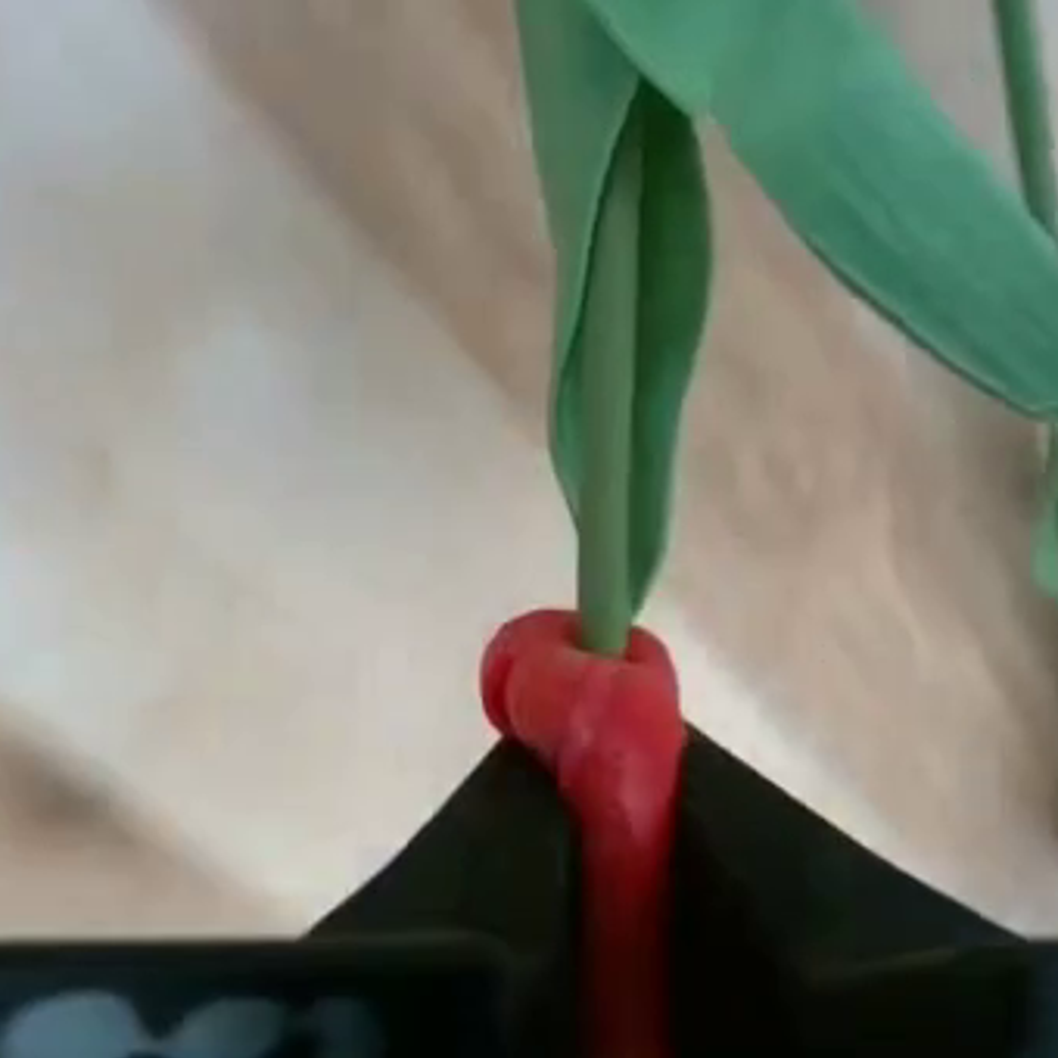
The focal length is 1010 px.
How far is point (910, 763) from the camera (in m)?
0.182
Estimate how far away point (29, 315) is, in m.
0.123
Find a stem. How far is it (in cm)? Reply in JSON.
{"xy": [614, 259], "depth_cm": 9.8}
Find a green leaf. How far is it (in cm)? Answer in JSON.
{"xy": [614, 135], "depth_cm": 9.5}
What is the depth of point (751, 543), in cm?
15.5
